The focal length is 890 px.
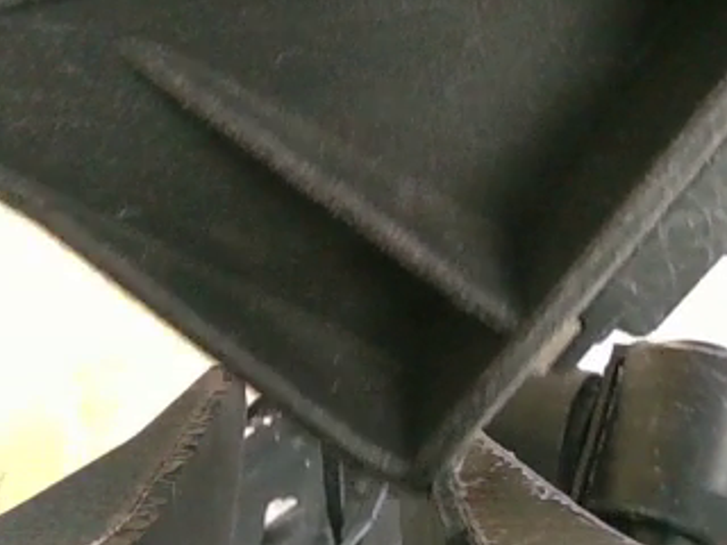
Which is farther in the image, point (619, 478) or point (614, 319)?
point (619, 478)

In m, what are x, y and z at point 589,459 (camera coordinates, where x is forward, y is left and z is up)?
(0.338, -0.086, -0.071)

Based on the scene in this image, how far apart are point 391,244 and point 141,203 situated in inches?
1.06

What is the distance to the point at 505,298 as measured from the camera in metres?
0.09

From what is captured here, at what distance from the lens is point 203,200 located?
3.59 inches

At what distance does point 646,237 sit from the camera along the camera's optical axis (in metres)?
0.08

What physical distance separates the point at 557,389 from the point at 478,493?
0.29m

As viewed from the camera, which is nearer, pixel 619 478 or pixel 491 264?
pixel 491 264

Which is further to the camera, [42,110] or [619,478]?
[619,478]

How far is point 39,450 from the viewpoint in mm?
232

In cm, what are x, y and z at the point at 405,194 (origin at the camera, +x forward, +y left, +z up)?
(8.8, -0.4, 0.8)

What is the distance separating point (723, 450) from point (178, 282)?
274 millimetres

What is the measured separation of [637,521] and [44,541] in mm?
276

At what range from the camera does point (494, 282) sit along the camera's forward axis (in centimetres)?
8.6

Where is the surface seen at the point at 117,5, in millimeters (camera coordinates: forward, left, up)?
(83, 24, 25)

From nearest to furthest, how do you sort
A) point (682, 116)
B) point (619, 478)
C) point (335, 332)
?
point (682, 116) → point (335, 332) → point (619, 478)

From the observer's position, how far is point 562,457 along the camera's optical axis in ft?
1.15

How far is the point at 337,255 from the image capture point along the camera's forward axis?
0.09 metres

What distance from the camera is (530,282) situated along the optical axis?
86mm

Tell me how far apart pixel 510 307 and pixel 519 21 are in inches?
1.06

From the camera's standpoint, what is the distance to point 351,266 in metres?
0.09

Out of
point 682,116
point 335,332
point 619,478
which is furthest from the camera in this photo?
point 619,478

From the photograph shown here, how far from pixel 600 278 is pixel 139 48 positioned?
0.05 metres
